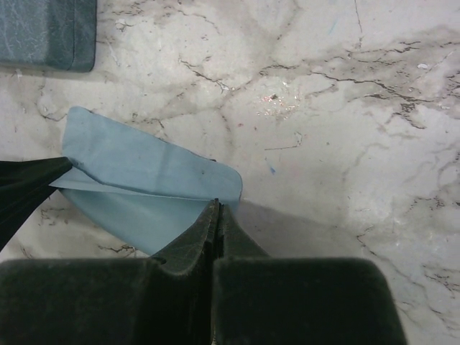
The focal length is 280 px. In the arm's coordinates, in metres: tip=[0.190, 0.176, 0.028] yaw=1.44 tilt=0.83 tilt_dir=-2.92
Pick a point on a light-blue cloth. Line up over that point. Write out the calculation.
Light-blue cloth: pixel (142, 187)
Where the gripper would land: (232, 205)
Error right in the picture: about -0.064 m
Error up in the picture: about 0.008 m
Picture right, in the arm's axes = (cos(yaw), sin(yaw)) = (cos(1.44), sin(1.44)) = (0.130, 0.991)
Picture up, in the arm's axes = (-sin(yaw), cos(yaw)) = (-0.991, 0.130)
Move = error right * picture right + error up * picture up = -0.064 * (0.130, 0.991) + 0.008 * (-0.991, 0.130) = (-0.016, -0.062) m
Goal = tip + move = (0.190, 0.176) + (-0.016, -0.062) = (0.174, 0.114) m
Distance to move = sqrt((-0.016)^2 + (-0.062)^2) = 0.064 m
Lined up before moving (within 0.02 m)? 0.064 >= 0.02, so no
